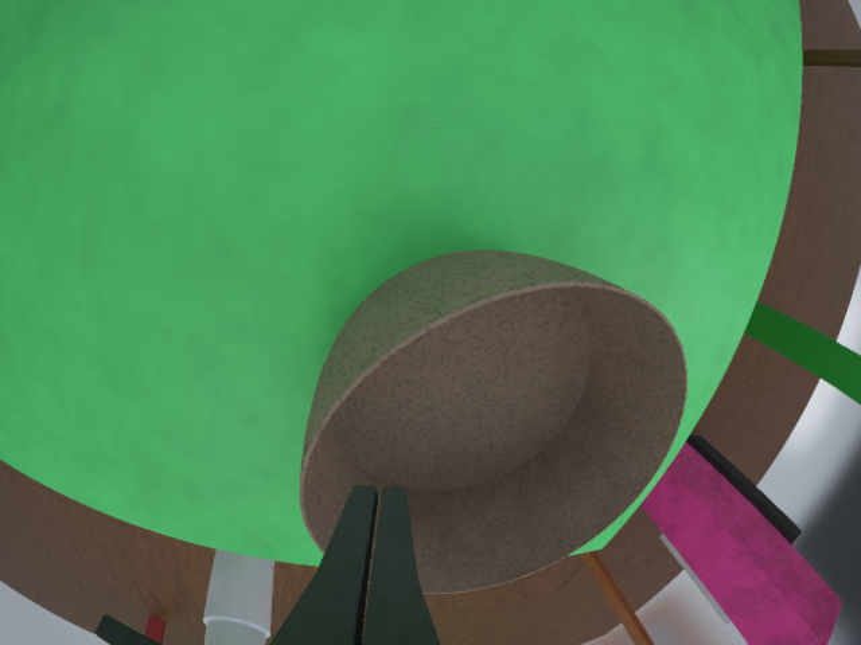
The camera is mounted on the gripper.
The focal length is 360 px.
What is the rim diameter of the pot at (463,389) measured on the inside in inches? 7.7
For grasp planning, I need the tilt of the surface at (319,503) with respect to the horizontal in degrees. 89
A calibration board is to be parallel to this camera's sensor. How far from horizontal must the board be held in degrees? 25
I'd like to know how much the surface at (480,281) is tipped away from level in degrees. 89
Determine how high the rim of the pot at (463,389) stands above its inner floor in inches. 3.4
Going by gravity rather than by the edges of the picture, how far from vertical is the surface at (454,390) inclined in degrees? 90
